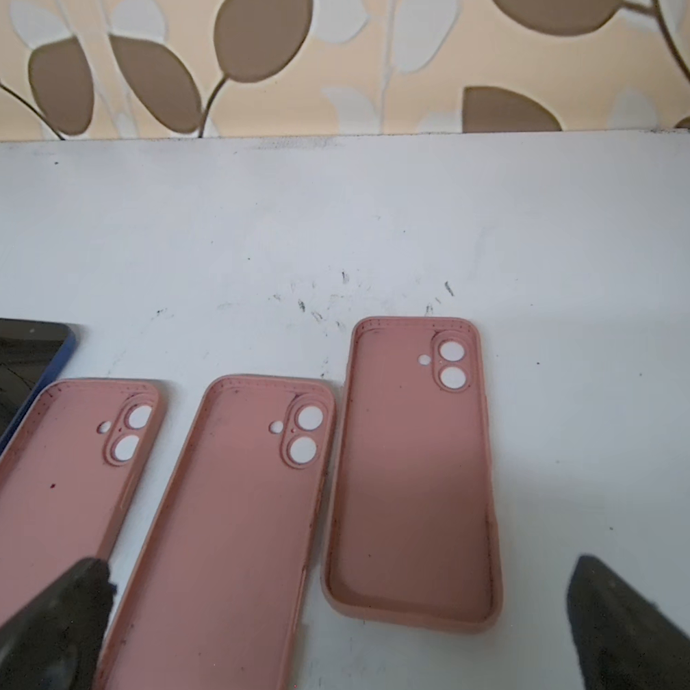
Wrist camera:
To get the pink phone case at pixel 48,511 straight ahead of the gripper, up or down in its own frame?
down
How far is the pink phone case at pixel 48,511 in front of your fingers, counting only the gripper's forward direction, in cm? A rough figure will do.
approx. 10 cm
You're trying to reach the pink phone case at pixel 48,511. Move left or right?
left
